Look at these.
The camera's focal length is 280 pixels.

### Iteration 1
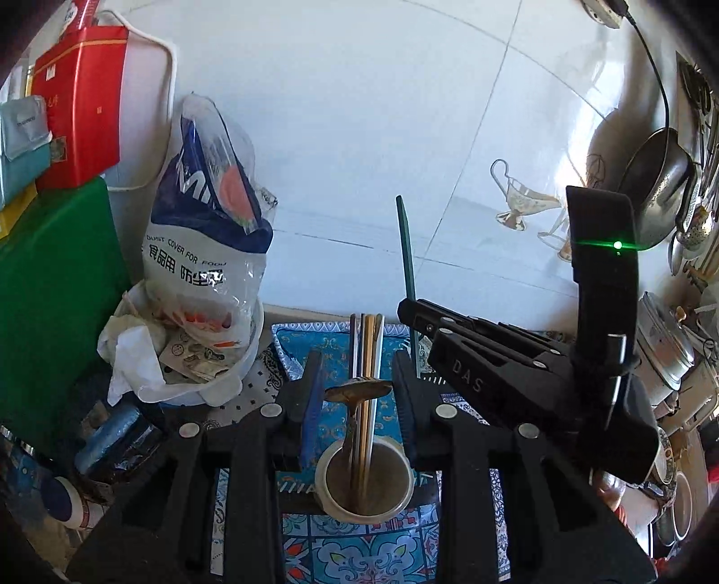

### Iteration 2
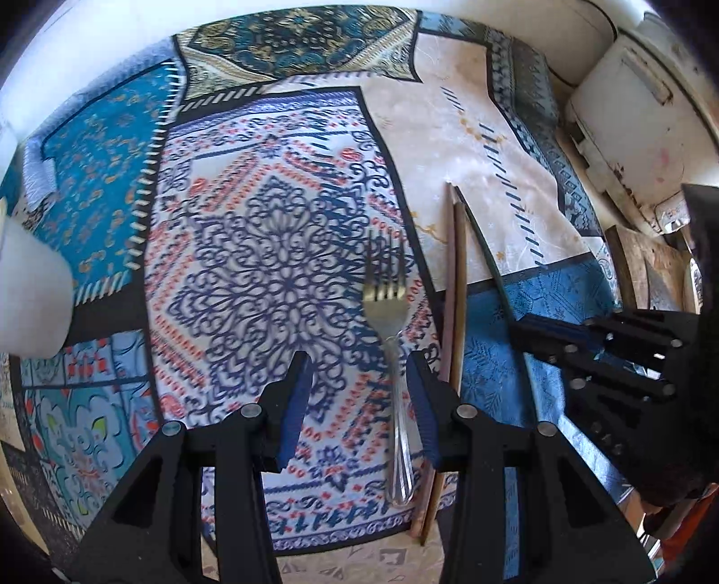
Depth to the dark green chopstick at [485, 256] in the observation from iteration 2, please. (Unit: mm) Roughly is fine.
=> 174 mm
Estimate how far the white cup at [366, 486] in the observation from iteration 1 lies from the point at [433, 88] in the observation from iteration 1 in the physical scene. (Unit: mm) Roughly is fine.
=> 412 mm
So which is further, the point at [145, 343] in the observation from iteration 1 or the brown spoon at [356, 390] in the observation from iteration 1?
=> the point at [145, 343] in the observation from iteration 1
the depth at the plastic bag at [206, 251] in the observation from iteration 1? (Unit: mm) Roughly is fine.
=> 200 mm
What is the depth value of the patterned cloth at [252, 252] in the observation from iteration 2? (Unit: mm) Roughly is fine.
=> 150 mm
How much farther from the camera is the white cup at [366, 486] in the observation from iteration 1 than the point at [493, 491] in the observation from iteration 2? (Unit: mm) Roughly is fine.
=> 187 mm
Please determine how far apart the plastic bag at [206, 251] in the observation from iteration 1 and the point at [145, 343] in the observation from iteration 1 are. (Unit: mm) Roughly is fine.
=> 122 mm
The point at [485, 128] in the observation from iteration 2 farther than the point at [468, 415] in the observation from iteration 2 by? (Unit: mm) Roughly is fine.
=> 122 mm
